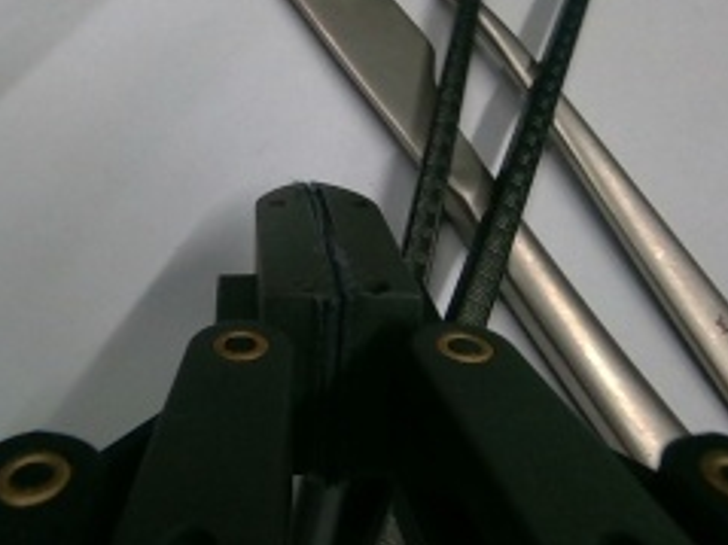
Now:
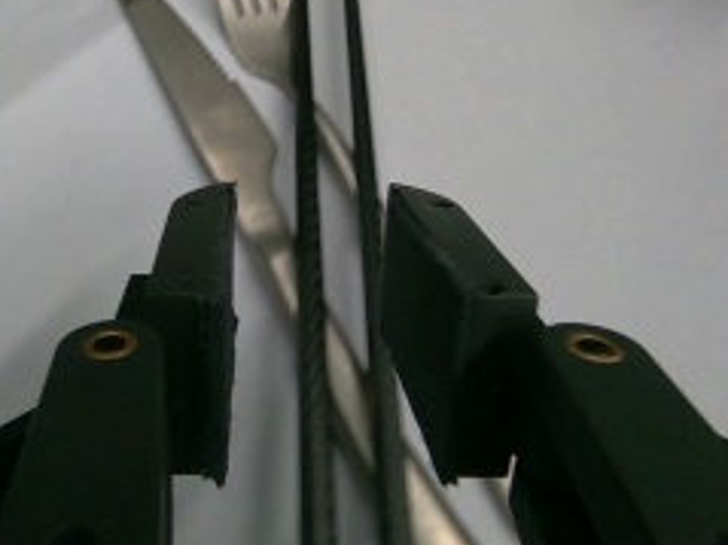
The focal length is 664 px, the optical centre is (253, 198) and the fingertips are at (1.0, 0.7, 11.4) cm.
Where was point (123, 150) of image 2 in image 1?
[244, 67]
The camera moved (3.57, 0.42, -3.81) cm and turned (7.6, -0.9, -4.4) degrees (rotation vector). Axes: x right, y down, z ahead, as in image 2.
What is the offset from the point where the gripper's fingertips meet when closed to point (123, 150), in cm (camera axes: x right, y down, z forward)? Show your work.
In image 1: (244, 67)
Lens distortion: small
With the camera's turn undone = (244, 67) rotated by (-7.6, 0.9, 4.4) degrees = (261, 157)
Disparity in x = 261 - 123 = 138 px
Pixels from centre = 261 - 253 = 8 px
Depth = (focal length * move right - pixels from centre * move ahead) / disparity = (664 * 3.57 - 8 * (-3.81)) / 138 = (2370.48 - (-30.48)) / 138 = 2400.96 / 138 = 17.4 cm
Right of the camera = (x - centre x) * depth / focal length = (123 - 253) * 17.4 / 664 = -3.4 cm
Down from the camera = (y - centre y) * depth / focal length = (150 - 198) * 17.4 / 664 = -1.3 cm
From the fingertips = (right, down, depth) - fingertips = (-3.4, -1.3, 17.4) - (1.0, 0.7, 11.4) = (-4.4, -2.0, 6.0) cm
Is that point where the fingertips would close? no
